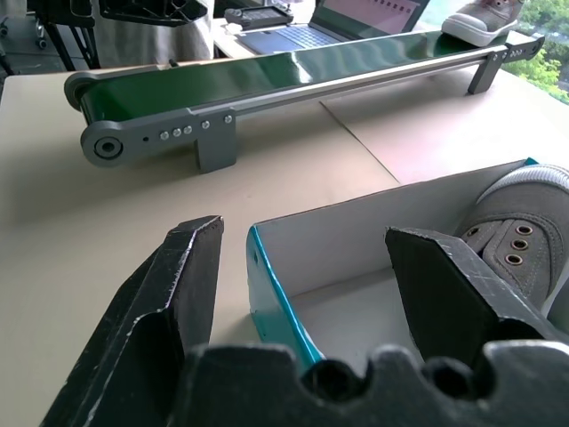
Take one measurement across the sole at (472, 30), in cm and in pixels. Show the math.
True size: about 9.6 cm
Edge pixels: (442, 27), (504, 34)
Size in the image = sqrt((504 - 442)^2 + (34 - 27)^2) = 62 px
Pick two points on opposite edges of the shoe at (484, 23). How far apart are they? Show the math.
True size: about 11.3 cm
Edge pixels: (443, 23), (516, 23)
Size in the image = 516 - 443 = 73 px
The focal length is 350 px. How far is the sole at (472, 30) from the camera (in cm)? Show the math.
Depth = focal length * true size / size in the image = 350 * 9.6 / 62 = 54.2 cm
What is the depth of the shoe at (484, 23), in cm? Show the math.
Depth = focal length * true size / size in the image = 350 * 11.3 / 73 = 54.2 cm
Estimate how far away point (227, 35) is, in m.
0.767
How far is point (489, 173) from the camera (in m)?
0.249
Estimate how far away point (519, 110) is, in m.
0.542
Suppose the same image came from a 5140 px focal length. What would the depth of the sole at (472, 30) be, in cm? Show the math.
Depth = focal length * true size / size in the image = 5140 * 9.6 / 62 = 795.9 cm
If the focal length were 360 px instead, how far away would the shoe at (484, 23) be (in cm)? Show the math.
Depth = focal length * true size / size in the image = 360 * 11.3 / 73 = 55.7 cm
